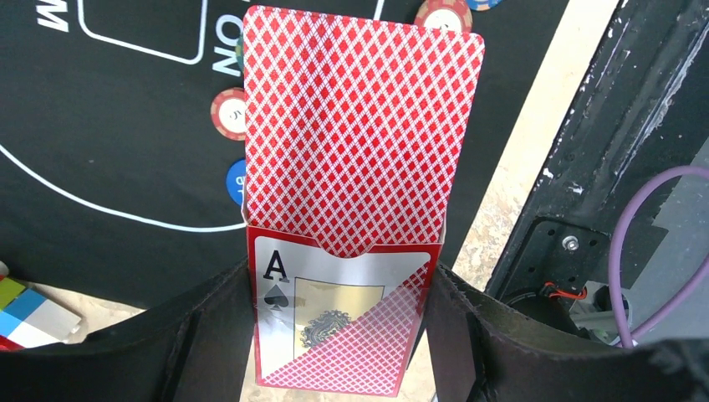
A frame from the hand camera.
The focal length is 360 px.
Prompt: What's the z-distance of the spot at pixel [672, 224] from the camera? Reply in plain English.
Response: It's 31 centimeters away.

Prompt: Which of the spot at pixel [94, 341] and the spot at pixel [348, 124] is at the greater distance from the camera? Reply in plain English.
Response: The spot at pixel [348, 124] is the more distant one.

Prompt: In terms of depth, which comes first from the camera: the spot at pixel [365, 357] or the spot at pixel [185, 342]? Reply in plain English.
Response: The nearer one is the spot at pixel [185, 342].

Prompt: Estimate how far from the lens the spot at pixel [210, 348] is. Reply in plain English.
Response: It's roughly 9 centimeters from the lens.

Prompt: From where this photo was taken, how far away is the spot at pixel [284, 297]? Reply in plain English.
Response: It's about 13 centimeters away.

